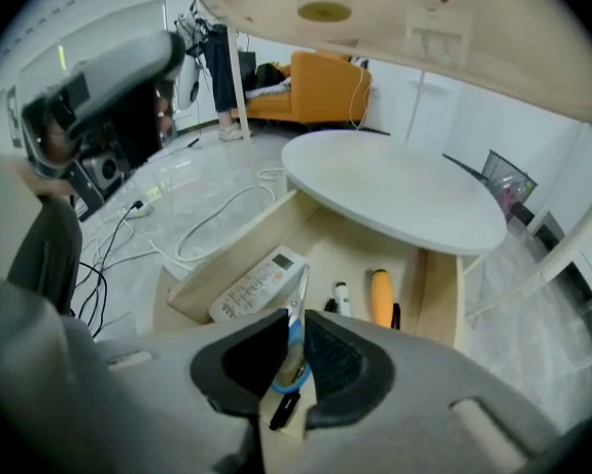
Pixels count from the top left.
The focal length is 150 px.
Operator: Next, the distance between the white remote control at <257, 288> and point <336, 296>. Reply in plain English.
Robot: Roughly 9.7 centimetres in a straight line.
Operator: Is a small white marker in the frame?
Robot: yes
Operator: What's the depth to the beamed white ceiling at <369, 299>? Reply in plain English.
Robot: This photo doesn't show any beamed white ceiling.
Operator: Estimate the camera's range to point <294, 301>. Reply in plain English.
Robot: Looks like 19.2 centimetres.
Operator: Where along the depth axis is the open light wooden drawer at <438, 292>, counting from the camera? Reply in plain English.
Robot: Close to 15.2 centimetres.
